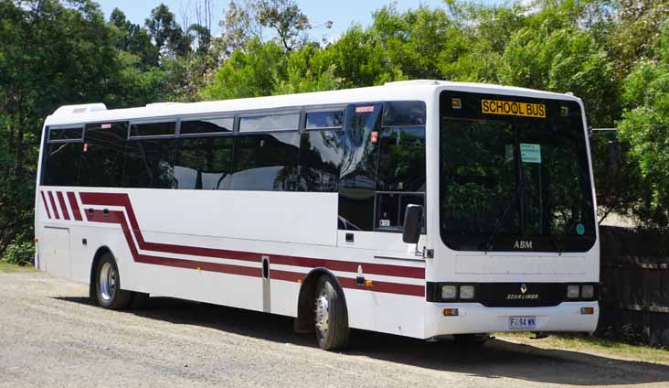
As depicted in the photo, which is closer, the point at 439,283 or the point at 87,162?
the point at 439,283

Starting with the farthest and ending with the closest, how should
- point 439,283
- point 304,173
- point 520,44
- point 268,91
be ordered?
point 268,91 → point 520,44 → point 304,173 → point 439,283

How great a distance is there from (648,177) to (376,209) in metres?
3.97

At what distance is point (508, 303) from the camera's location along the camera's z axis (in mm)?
11875

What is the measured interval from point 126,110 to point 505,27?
898 cm

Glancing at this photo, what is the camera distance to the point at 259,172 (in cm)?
1457

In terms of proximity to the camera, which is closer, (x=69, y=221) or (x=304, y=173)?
(x=304, y=173)

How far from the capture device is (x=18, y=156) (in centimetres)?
3325

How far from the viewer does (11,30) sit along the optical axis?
32281 mm

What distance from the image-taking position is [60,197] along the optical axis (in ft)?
63.5

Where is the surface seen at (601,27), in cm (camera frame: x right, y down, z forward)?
(497, -308, 1941)

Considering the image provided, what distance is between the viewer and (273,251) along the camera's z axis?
14.3 metres

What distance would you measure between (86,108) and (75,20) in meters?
14.9

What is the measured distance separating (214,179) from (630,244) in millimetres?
6308

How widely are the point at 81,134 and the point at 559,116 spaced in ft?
32.4

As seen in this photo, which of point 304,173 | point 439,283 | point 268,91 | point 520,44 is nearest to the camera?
point 439,283

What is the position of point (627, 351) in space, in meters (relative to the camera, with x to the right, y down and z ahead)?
(3.98, 2.14, 14.19)

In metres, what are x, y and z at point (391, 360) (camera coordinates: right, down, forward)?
(0.69, 2.01, 12.64)

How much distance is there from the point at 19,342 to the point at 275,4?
38.5 meters

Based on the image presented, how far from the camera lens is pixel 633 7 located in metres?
20.1

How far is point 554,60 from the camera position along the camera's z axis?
16.0 m

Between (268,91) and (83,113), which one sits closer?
(83,113)

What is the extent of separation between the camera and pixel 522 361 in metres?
12.7
